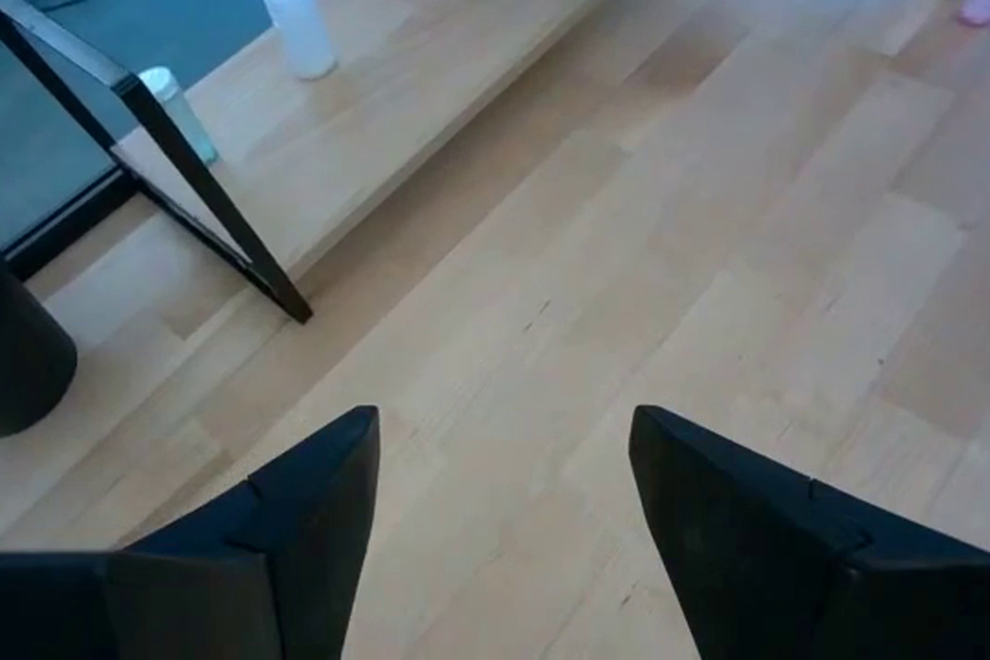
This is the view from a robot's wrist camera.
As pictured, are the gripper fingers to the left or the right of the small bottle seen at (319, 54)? right
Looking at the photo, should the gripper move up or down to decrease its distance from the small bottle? up
